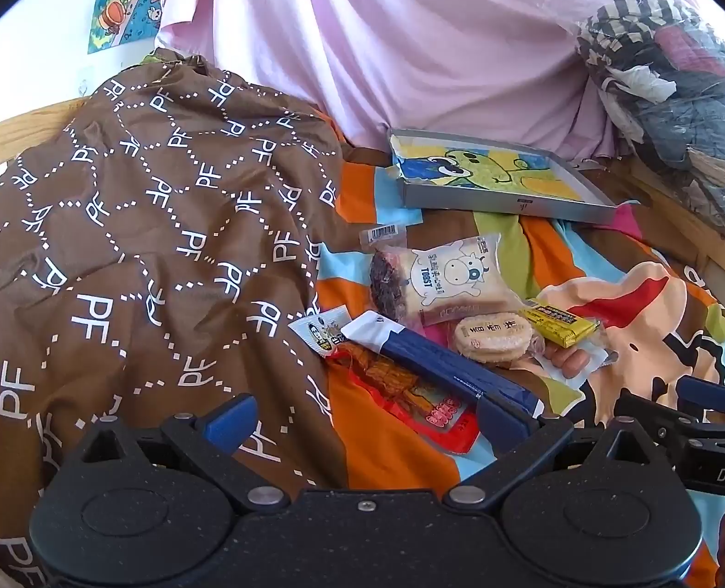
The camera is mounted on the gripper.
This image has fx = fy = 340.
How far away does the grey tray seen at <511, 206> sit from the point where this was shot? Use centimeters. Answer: 42.3 centimeters
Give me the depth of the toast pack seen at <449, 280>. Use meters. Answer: 0.331 meters
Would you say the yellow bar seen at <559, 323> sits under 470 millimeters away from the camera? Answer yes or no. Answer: Yes
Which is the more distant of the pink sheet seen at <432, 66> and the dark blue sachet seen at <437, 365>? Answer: The pink sheet
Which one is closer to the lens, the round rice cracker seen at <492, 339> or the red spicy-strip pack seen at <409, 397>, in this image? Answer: The red spicy-strip pack
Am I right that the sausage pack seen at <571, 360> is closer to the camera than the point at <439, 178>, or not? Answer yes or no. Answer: Yes
